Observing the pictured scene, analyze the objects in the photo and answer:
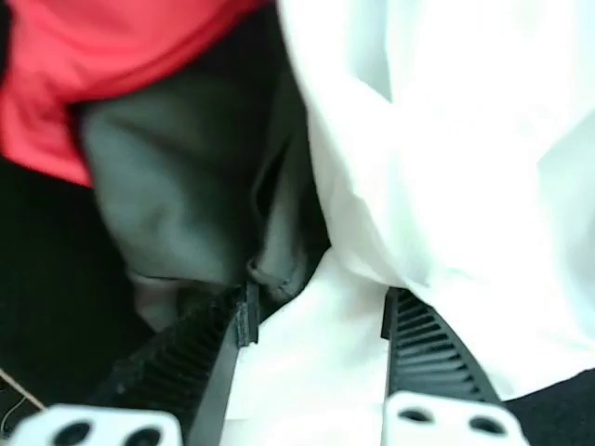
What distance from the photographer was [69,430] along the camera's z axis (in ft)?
0.229

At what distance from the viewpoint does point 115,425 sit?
70mm

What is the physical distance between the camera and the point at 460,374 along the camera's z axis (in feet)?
0.289

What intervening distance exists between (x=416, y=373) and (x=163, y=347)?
2.16 inches

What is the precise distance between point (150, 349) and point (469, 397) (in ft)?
0.218

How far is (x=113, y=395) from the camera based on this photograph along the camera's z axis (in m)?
0.080

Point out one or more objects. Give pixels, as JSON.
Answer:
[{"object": "white shirt", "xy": [446, 139]}, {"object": "grey shirt", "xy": [187, 186]}, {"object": "red shirt", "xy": [103, 56]}]

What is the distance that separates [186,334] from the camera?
100 millimetres

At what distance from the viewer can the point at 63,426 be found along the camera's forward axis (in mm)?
69

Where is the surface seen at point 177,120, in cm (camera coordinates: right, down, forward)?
(-3.7, -3.3, 14.4)

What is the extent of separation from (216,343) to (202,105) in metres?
0.082

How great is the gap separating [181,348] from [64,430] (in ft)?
0.097

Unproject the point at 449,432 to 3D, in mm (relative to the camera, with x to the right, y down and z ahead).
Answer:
(27, 36, 71)

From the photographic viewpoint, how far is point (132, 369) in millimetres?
86

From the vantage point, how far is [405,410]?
75 mm
